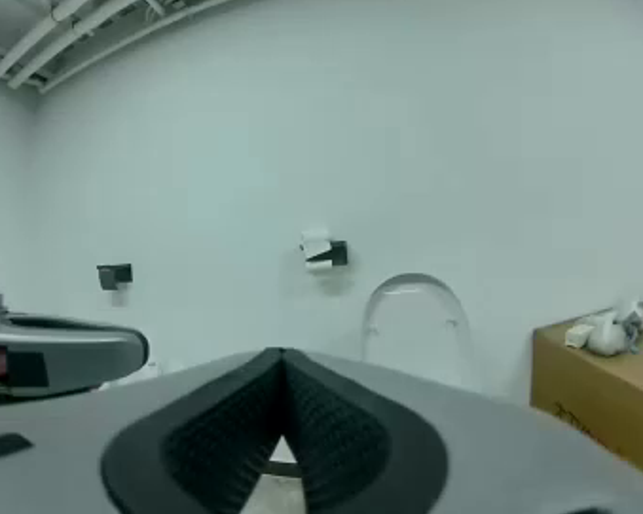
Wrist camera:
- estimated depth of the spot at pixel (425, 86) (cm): 107.7
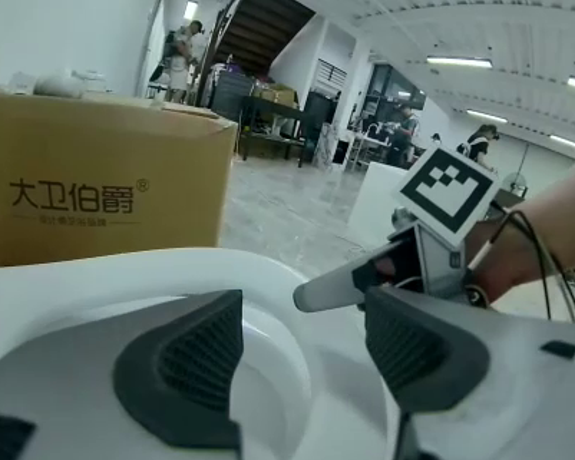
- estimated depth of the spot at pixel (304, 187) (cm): 245.4
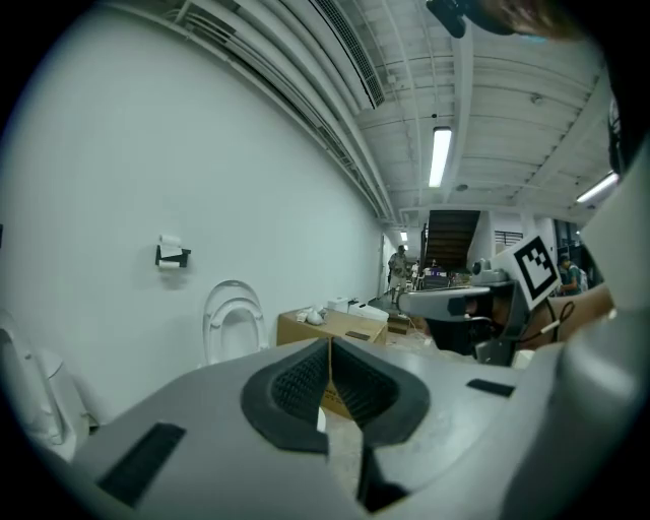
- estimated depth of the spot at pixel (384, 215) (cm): 369.6
